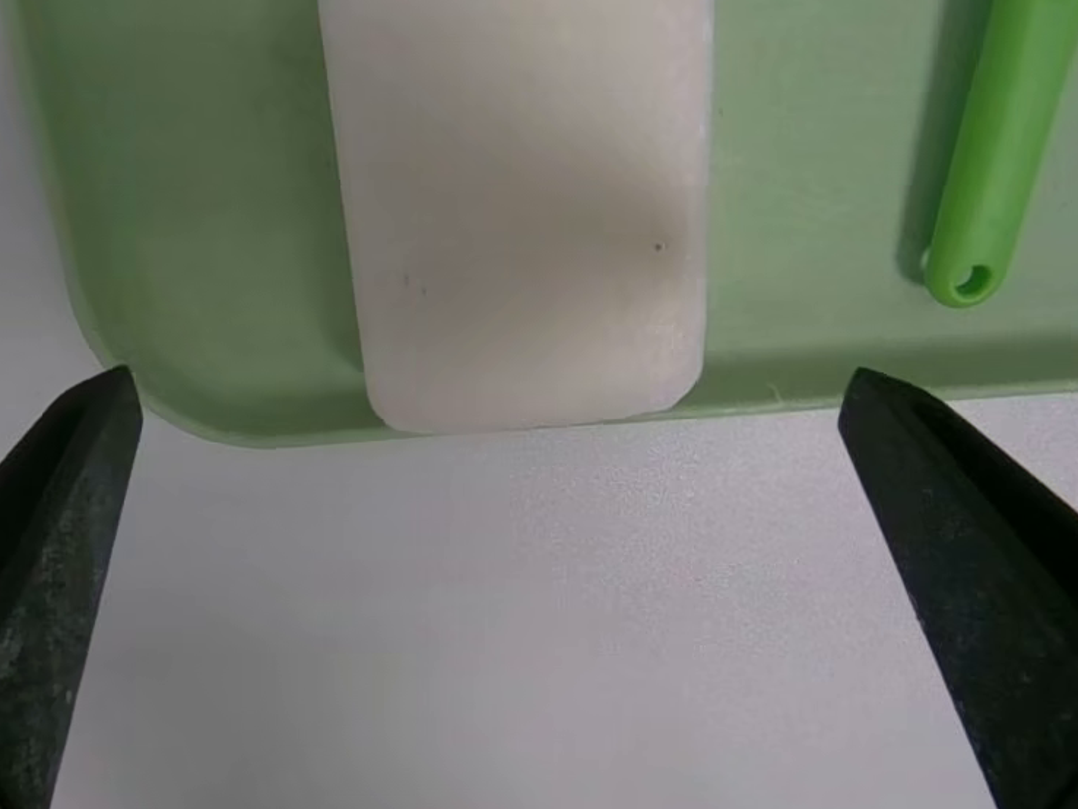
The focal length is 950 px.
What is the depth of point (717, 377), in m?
0.190
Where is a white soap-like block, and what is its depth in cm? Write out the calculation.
Position in the image: (516, 16)
Opposite edges: (339, 168), (707, 168)
Span in the image = 707 − 339 = 368 px
True span ≈ 5.9 cm
Depth = focal length × true span ÷ span in the image = 950 × 5.9 ÷ 368 = 15.2 cm
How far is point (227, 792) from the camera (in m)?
0.244
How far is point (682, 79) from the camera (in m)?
0.144
